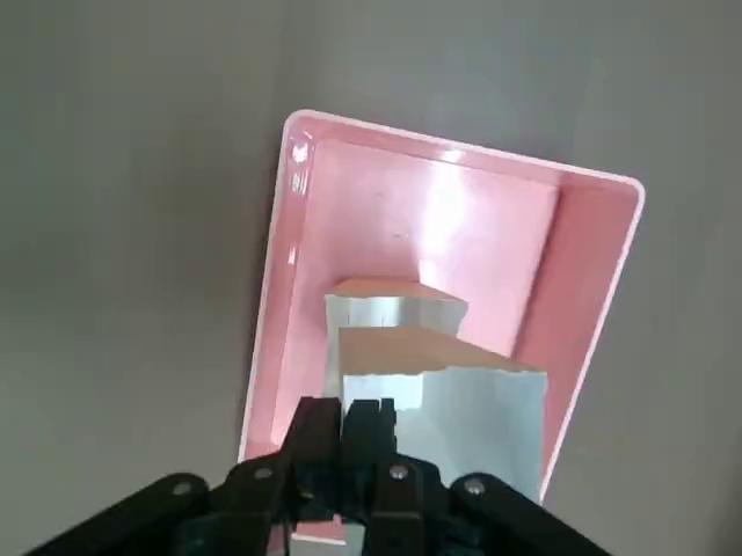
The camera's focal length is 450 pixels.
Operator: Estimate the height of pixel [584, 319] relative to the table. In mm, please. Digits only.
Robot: 86
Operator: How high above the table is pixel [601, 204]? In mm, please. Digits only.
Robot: 63
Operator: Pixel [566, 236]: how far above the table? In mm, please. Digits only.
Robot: 26
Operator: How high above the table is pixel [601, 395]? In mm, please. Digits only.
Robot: 0
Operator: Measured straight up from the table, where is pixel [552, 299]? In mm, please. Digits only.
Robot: 35
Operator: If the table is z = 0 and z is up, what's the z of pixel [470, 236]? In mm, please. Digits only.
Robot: 0
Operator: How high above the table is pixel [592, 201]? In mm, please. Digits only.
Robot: 50
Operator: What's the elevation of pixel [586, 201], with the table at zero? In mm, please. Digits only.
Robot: 43
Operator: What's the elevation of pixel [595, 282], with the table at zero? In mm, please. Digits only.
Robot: 84
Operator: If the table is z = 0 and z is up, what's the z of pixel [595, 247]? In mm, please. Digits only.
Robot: 70
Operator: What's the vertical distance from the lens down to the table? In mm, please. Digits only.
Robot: 398
